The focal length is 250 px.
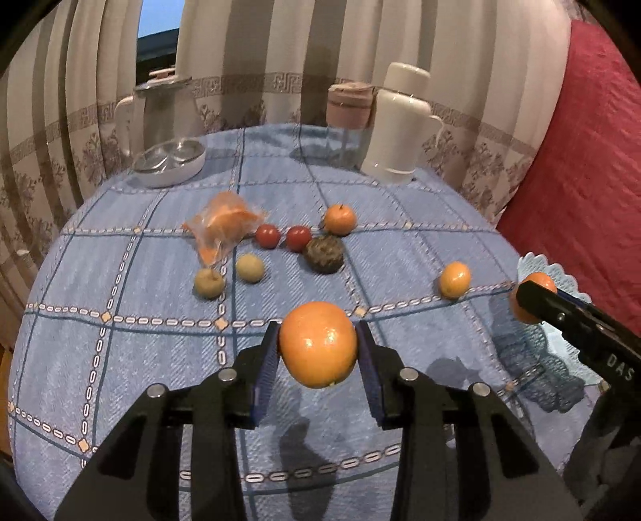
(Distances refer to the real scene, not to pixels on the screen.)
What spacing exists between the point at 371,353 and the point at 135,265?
0.266 meters

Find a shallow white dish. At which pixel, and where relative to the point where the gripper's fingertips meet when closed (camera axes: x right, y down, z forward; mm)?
(170,160), offset (-271, -227, 240)

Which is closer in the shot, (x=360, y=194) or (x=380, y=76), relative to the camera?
(x=360, y=194)

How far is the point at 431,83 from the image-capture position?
1.698 ft

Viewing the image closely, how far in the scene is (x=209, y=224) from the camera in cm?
24.4

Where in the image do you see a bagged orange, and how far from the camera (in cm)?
(224, 223), 24.9 cm

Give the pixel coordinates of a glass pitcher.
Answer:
(160,112)

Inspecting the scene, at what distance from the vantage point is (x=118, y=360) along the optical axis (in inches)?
5.92

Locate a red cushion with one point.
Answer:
(581,180)

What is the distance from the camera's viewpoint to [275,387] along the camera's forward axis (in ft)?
0.552

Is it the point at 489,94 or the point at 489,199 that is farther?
the point at 489,199

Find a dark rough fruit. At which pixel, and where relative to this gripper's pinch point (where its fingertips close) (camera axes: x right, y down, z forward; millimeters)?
[325, 253], offset (9, -46, 124)

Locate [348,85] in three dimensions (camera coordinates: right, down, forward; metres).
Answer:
(0.059, -0.341, 0.375)

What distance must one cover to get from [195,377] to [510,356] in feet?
1.030

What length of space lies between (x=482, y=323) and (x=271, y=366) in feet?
0.816

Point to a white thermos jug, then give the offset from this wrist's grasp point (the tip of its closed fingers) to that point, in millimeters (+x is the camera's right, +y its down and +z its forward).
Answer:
(401,124), offset (156, -294, 254)

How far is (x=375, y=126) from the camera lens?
409 millimetres

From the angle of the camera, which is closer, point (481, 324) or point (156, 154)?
point (481, 324)

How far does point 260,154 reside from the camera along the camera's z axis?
47.2cm

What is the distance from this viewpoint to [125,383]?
0.138 metres

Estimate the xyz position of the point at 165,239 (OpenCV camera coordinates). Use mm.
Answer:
(-187, -31, 261)

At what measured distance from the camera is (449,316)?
23.6 centimetres

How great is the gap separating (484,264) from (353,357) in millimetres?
318
